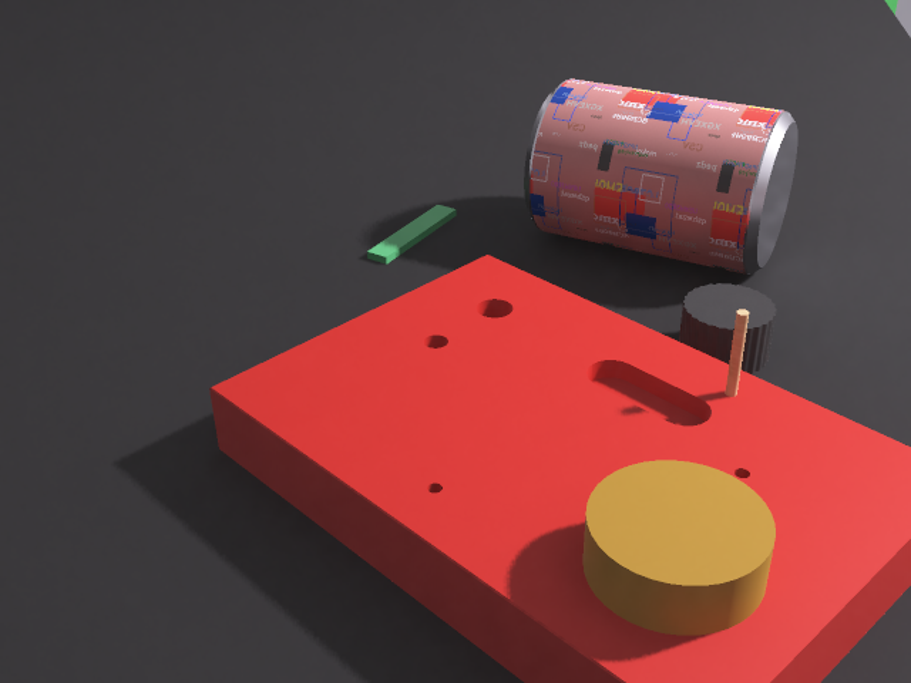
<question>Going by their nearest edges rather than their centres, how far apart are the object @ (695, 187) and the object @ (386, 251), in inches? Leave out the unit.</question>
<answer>1.8</answer>
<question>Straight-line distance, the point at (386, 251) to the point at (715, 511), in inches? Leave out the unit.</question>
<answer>10.3</answer>
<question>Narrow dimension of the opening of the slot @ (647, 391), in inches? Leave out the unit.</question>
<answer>0.7</answer>
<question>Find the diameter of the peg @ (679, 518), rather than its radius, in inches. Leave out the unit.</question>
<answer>2.0</answer>
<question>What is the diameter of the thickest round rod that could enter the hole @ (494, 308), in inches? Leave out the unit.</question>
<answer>0.6</answer>
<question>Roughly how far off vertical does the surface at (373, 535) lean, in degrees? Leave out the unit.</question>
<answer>0</answer>
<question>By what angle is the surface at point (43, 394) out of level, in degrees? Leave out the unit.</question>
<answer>0</answer>
